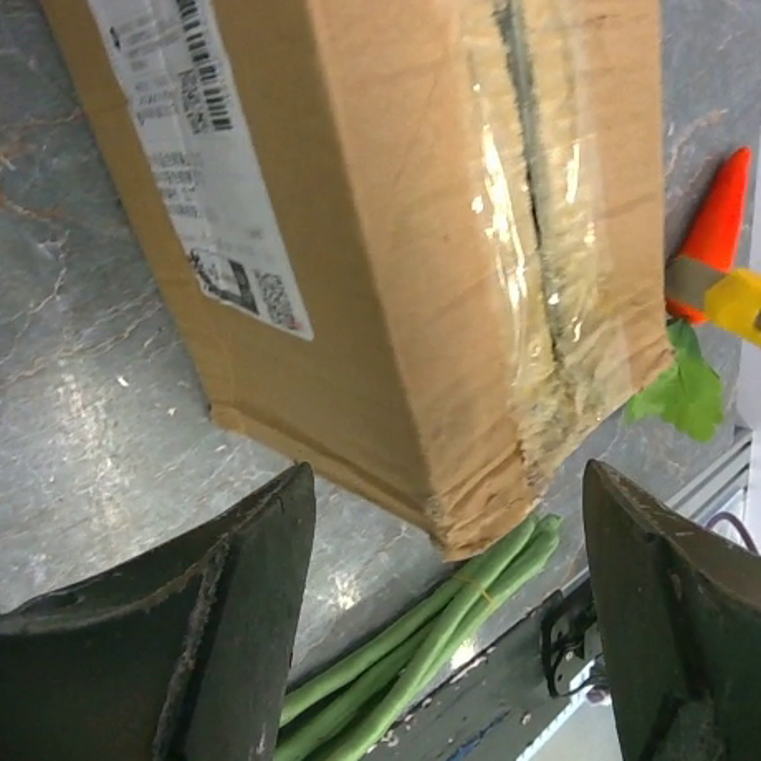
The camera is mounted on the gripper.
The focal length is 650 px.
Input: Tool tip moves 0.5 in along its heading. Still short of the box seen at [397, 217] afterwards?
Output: Yes.
